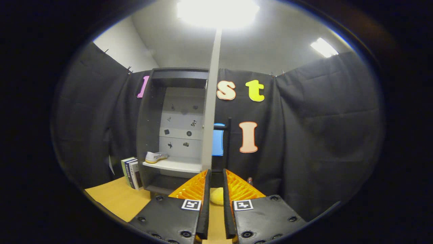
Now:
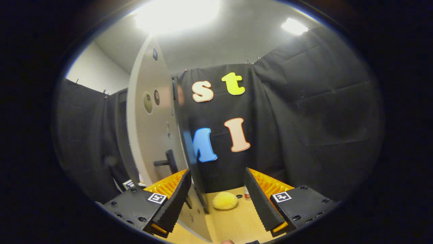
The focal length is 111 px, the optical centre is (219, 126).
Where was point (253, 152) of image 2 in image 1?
[258, 156]
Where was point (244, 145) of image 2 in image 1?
[252, 148]
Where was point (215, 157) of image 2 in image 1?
[223, 153]
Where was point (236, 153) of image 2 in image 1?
[243, 153]
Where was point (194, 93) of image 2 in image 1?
[218, 89]
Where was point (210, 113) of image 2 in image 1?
[229, 112]
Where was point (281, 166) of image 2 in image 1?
[280, 175]
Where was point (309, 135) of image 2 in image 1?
[311, 150]
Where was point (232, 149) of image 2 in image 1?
[241, 149]
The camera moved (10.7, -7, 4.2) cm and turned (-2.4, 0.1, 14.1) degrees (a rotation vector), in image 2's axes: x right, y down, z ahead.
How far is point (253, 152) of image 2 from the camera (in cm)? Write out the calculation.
In image 1: (258, 156)
Lens distortion: too large to triangulate
Depth by eye: about 80.7 cm
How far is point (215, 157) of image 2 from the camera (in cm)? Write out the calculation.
In image 1: (223, 153)
Lens distortion: too large to triangulate
Depth by eye: about 79.4 cm
